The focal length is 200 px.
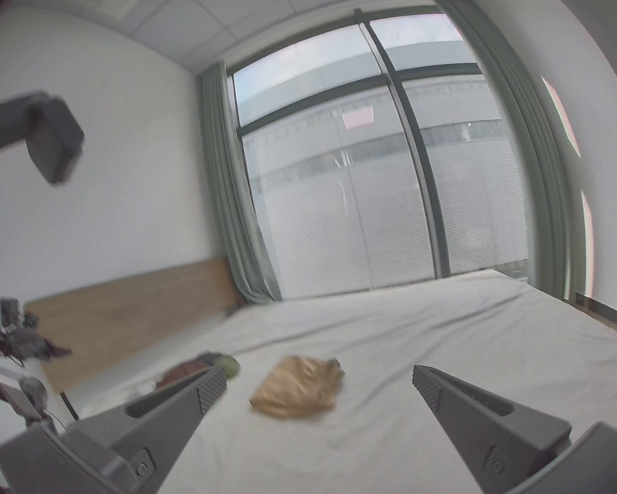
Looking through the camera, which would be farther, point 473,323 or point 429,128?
point 429,128

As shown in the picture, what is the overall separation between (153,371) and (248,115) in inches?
84.48

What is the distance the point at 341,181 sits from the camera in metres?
1.568

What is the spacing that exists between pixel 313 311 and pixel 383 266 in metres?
0.655

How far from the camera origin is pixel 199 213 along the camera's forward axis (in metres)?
1.558

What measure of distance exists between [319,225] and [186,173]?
1185mm

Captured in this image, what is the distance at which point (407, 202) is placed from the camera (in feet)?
4.646

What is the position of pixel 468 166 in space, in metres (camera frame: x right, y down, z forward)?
(1.110, -0.591, 1.142)

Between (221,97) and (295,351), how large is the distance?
2200 millimetres

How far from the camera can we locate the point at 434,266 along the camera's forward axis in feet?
4.425

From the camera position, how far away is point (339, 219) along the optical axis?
158.6 centimetres

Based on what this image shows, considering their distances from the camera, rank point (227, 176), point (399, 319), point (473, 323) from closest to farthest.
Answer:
point (473, 323) < point (399, 319) < point (227, 176)

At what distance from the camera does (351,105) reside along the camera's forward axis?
149.7 cm

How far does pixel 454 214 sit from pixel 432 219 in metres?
0.164

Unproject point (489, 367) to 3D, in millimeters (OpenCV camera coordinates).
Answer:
(486, 312, 365)

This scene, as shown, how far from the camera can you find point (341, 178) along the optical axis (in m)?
1.566

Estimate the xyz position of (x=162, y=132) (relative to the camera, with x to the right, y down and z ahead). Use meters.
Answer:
(-1.162, -0.935, 1.320)

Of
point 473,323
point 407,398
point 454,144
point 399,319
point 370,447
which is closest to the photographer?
point 370,447

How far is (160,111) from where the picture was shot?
4.273 ft

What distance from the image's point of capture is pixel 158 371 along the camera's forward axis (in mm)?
718

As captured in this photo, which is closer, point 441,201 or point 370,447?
point 370,447

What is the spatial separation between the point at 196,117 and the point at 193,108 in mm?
108

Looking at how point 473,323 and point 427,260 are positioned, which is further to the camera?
point 427,260
